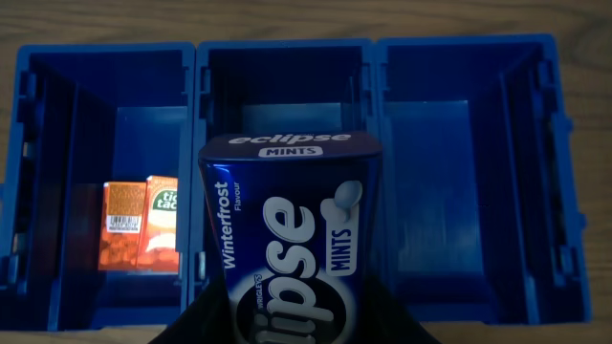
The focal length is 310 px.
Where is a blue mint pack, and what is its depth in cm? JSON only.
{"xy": [292, 182], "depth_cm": 6.2}
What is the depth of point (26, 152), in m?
0.166
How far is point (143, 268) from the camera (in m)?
0.210
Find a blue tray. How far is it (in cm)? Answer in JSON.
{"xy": [455, 98], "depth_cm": 24.7}
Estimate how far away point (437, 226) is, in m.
0.238
